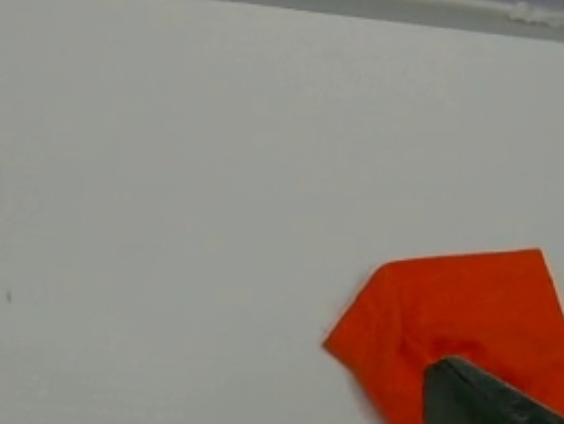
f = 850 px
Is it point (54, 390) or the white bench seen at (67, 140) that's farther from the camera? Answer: The white bench seen at (67, 140)
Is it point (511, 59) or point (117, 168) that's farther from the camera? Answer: Point (511, 59)
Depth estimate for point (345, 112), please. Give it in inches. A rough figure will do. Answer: ~22 inches
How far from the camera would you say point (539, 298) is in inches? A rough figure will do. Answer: ~19 inches
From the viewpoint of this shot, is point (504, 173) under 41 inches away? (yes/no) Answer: Yes
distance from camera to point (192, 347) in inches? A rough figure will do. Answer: ~18 inches
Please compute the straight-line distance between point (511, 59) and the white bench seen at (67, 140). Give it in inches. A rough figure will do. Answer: ~12 inches
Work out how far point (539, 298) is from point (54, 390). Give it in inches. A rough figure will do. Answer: ~11 inches
